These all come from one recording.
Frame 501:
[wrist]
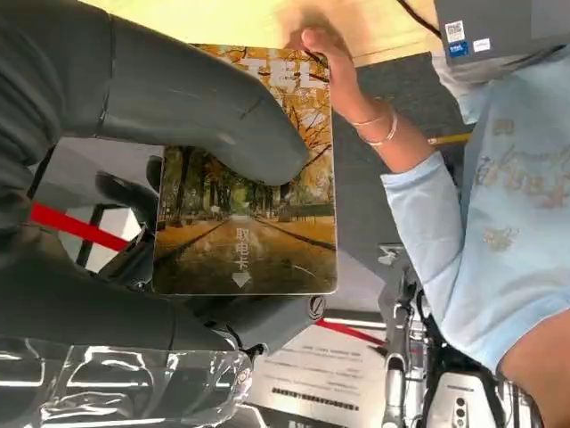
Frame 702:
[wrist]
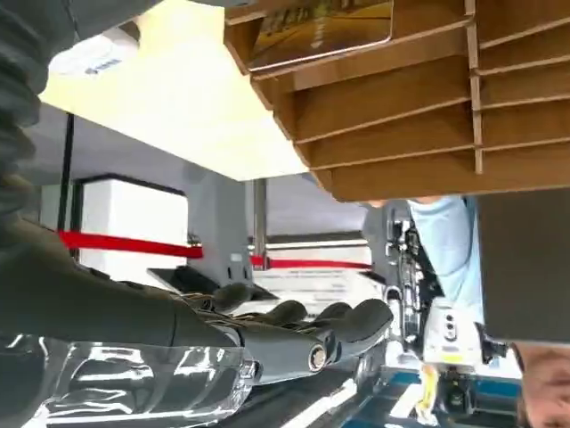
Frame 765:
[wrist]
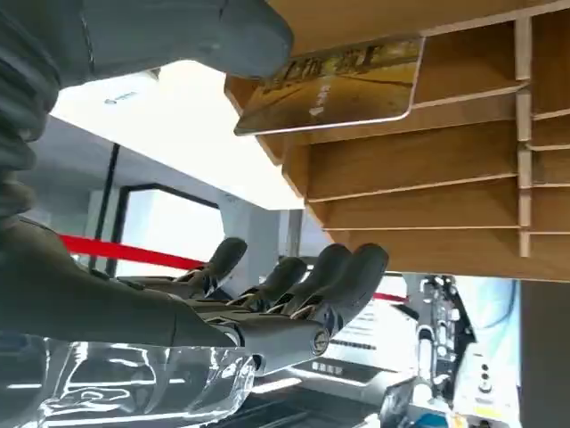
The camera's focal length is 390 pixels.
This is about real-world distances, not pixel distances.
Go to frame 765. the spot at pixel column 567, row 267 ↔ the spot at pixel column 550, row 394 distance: 9 centimeters
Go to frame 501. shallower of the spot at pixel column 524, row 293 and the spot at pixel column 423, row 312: the spot at pixel column 524, row 293
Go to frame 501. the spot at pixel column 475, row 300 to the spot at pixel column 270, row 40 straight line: 46 centimeters
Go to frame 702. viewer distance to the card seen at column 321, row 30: 15 centimeters
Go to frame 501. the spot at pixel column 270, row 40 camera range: 46 centimeters
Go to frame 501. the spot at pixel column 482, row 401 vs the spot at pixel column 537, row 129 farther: the spot at pixel column 482, row 401
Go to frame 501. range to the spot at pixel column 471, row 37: 38 centimeters
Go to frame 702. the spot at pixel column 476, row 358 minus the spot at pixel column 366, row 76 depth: 163 centimeters
